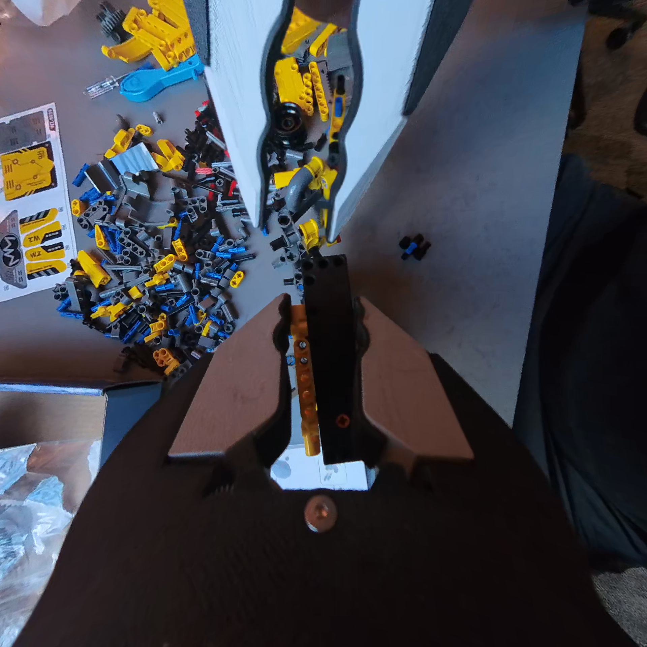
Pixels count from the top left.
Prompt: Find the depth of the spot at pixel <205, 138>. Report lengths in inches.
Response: 10.0

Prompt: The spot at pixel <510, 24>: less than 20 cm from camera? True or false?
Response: false

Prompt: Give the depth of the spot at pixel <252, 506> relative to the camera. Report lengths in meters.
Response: 0.051

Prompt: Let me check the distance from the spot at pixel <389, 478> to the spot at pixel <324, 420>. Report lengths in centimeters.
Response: 7.5

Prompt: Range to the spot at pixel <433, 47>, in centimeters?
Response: 9.5

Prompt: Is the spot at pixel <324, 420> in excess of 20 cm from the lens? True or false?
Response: false

